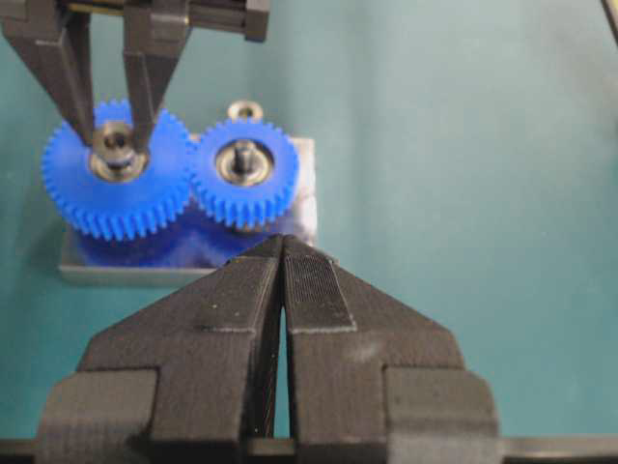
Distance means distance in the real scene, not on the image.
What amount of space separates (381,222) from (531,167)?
0.416 feet

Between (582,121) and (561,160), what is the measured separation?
0.157 ft

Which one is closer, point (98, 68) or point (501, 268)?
point (501, 268)

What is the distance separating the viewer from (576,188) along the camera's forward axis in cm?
44.7

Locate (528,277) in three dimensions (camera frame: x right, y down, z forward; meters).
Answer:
(0.153, 0.033, 0.407)

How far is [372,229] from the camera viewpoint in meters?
0.416

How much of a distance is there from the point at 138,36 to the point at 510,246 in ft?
0.935

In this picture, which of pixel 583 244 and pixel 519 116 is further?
pixel 519 116

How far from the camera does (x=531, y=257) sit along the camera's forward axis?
41.5 centimetres

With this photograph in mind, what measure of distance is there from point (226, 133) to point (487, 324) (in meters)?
0.201

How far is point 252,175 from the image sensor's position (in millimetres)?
350

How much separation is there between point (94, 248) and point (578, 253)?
0.319 metres

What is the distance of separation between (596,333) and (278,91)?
11.00 inches

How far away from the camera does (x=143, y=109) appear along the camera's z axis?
0.280 meters

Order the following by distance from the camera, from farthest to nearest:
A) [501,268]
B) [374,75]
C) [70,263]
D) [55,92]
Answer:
[374,75]
[501,268]
[70,263]
[55,92]

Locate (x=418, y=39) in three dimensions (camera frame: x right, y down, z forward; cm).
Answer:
(10.1, -15.7, 51.0)

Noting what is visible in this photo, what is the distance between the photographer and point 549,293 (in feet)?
1.322

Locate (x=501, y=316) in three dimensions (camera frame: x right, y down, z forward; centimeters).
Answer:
(13.0, 5.6, 39.2)

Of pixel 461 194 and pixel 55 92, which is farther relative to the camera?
pixel 461 194

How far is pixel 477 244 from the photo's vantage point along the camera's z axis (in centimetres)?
41.7

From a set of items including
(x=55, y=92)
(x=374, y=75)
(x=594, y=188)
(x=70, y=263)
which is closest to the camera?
(x=55, y=92)

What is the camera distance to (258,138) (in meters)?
0.360

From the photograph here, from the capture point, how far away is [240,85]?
47.0cm
